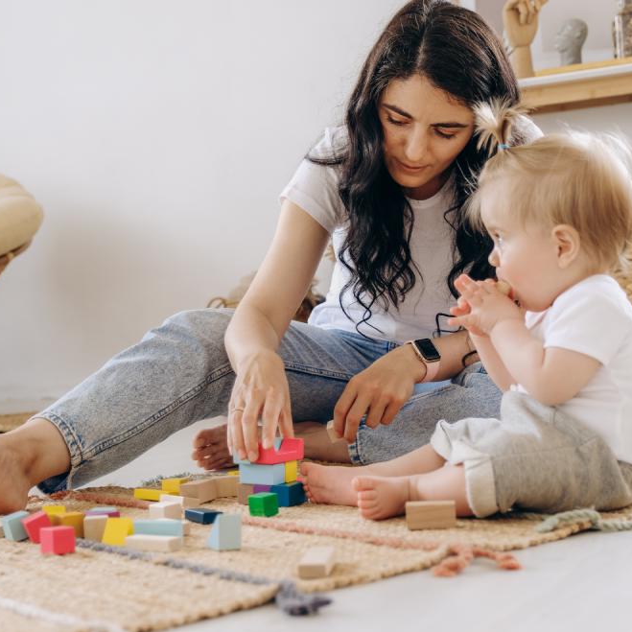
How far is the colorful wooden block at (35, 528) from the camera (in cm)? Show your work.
Opposite edges: (27, 516), (39, 542)
Real size ≈ 2.9 cm
Apparent size = sqrt((39 - 27)^2 + (542 - 516)^2) = 29 px
Focal length ≈ 980 px
Distance from the camera = focal length * real size / apparent size = 980 * 2.9 / 29 = 98.0 cm
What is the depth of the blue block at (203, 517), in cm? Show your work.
Opposite edges: (184, 512), (217, 517)
Real size ≈ 3.5 cm
Apparent size = sqrt((217 - 184)^2 + (517 - 512)^2) = 33 px
Distance from the camera = focal length * real size / apparent size = 980 * 3.5 / 33 = 103.9 cm
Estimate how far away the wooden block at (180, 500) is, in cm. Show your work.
Opposite edges: (159, 498), (200, 504)
Real size ≈ 4.9 cm
Apparent size = sqrt((200 - 159)^2 + (504 - 498)^2) = 41 px
Distance from the camera = focal length * real size / apparent size = 980 * 4.9 / 41 = 117.1 cm
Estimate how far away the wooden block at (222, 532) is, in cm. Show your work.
Opposite edges: (224, 513), (224, 551)
Real size ≈ 3.5 cm
Apparent size = 551 - 513 = 38 px
Distance from the camera = focal length * real size / apparent size = 980 * 3.5 / 38 = 90.3 cm
